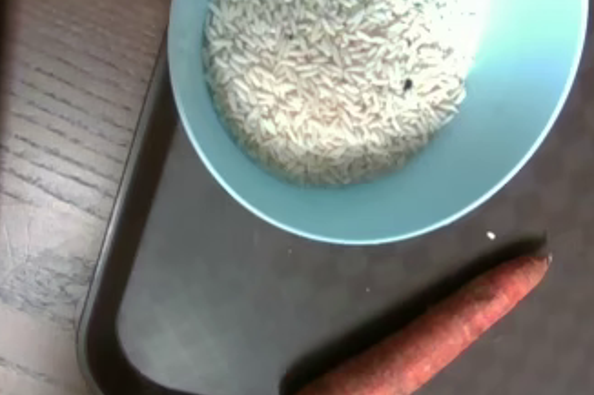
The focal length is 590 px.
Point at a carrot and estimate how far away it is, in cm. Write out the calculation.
Position in the image: (379, 377)
Opposite edges: (404, 328), (434, 374)
Apparent size = √((434 - 404)² + (374 - 328)²) = 55 px
Actual size ≈ 2.2 cm
Distance = focal length × actual size / apparent size = 590 × 2.2 / 55 = 23.6 cm
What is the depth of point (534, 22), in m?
0.181
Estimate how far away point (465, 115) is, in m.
0.207
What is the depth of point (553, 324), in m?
0.267
